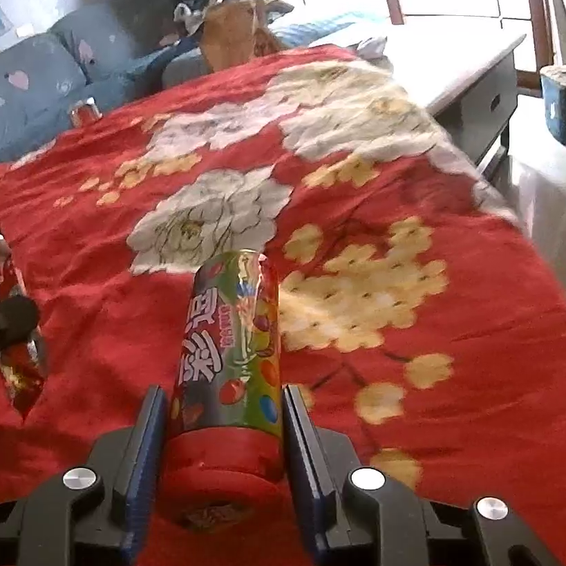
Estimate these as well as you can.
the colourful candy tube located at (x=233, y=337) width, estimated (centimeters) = 2.9
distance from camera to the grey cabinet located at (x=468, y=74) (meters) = 0.734
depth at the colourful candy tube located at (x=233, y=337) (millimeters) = 122
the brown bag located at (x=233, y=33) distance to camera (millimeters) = 829
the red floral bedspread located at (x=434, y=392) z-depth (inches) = 5.1
